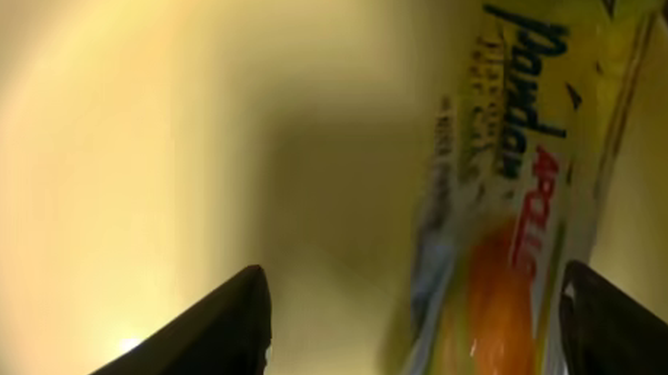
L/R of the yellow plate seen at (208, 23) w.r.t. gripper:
left
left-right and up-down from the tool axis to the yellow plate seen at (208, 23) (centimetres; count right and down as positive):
[-4.8, -4.8]
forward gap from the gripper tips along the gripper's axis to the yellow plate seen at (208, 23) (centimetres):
4.3
